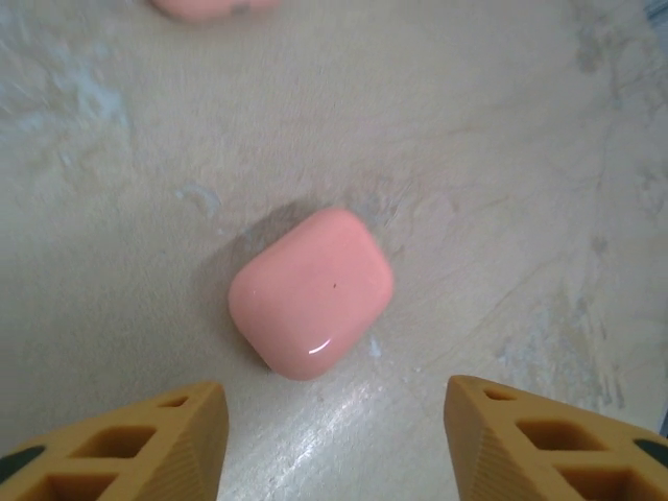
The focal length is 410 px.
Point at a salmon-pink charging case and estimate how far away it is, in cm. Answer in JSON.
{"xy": [307, 297], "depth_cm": 13.3}
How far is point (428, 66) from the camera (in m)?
0.223
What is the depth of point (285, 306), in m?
0.129
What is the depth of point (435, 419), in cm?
17.4
